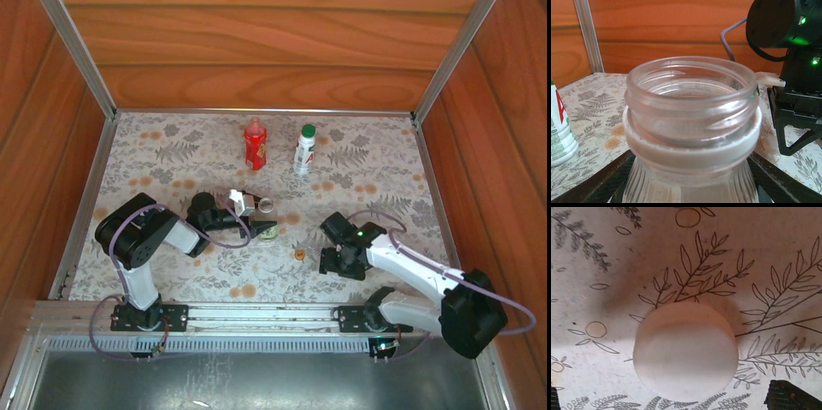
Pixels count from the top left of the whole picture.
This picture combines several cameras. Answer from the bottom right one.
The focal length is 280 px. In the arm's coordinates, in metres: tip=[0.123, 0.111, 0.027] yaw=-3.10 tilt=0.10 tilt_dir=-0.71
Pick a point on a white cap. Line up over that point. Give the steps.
White cap: pixel (686, 351)
Where the gripper would land: (665, 373)
Offset right in the image: about 0.007 m
Offset up in the image: about 0.010 m
Image right, in the arm's axes = (cos(yaw), sin(yaw)) = (cos(-3.10), sin(-3.10)) = (-0.999, -0.042)
Image up, in the arm's axes = (-sin(yaw), cos(yaw)) = (0.042, -0.999)
Move = offset right * image right + offset up * image up = 0.007 * (-0.999, -0.042) + 0.010 * (0.042, -0.999) = (-0.007, -0.010) m
Goal = tip + move = (0.123, 0.111) + (-0.007, -0.010) = (0.116, 0.101) m
Distance to move = sqrt((-0.007)^2 + (-0.010)^2) = 0.012 m
Lined up already (within 0.02 m)? 0.012 < 0.02, so yes
